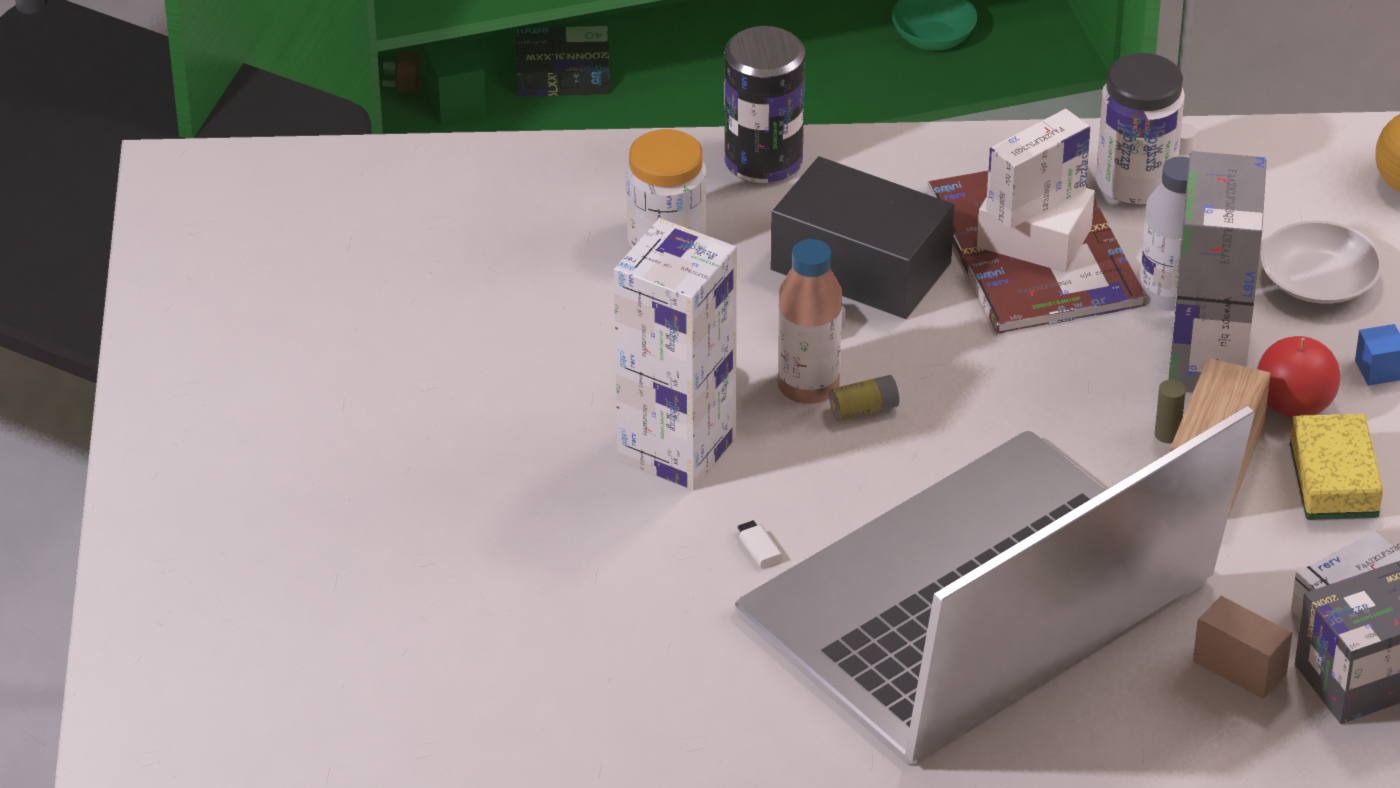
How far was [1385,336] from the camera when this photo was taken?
3359 millimetres

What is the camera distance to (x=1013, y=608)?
9.861 ft

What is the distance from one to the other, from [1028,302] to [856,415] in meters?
0.192

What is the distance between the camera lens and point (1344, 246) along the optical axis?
3.474 metres

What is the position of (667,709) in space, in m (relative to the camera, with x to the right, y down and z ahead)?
(-0.024, 0.231, 3.110)

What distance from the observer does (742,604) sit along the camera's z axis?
317.2 centimetres

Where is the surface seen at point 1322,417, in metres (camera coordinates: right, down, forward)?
(0.484, 0.018, 3.294)

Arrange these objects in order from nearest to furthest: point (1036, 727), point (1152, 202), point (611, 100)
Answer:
point (1036, 727) < point (1152, 202) < point (611, 100)

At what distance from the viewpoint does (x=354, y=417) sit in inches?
131.51

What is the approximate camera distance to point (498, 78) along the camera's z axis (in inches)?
191.33

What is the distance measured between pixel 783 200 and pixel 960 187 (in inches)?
6.96

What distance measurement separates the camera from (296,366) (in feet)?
11.103

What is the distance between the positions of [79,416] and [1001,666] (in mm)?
1667

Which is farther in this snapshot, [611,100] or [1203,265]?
[611,100]

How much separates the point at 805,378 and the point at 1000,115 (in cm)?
155.2

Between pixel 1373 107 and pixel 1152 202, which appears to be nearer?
pixel 1152 202

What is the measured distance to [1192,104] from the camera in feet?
15.900

